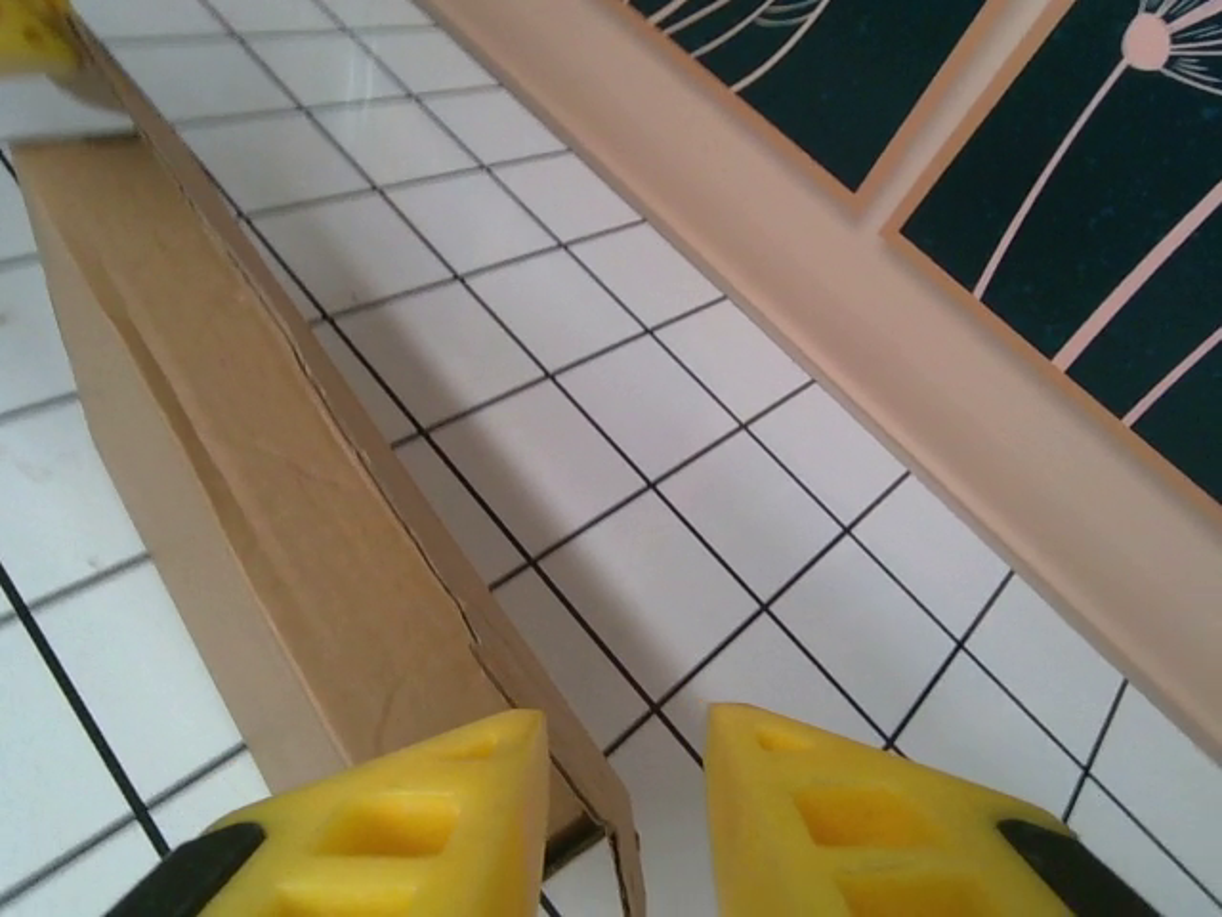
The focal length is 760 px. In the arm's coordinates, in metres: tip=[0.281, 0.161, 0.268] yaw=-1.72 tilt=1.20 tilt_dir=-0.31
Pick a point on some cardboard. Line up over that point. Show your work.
Cardboard: pixel (350, 635)
Going straight down, the gripper lands: below the picture
Offset right in the picture ≈ -0.035 m
Offset up in the picture ≈ 0.058 m
Picture right, in the arm's axes = (cos(yaw), sin(yaw)) = (cos(-1.72), sin(-1.72)) = (-0.149, -0.989)
Picture up, in the arm's axes = (-sin(yaw), cos(yaw)) = (0.989, -0.149)
Move = offset right × picture right + offset up × picture up = -0.035 × (-0.149, -0.989) + 0.058 × (0.989, -0.149) = (0.063, 0.026) m
New position = tip + move = (0.281, 0.161) + (0.063, 0.026) = (0.344, 0.187) m
Length of the move = √(0.063² + 0.026²) = 0.068 m
Already lined up (within 0.02 m)? 0.068 ≥ 0.02, so no
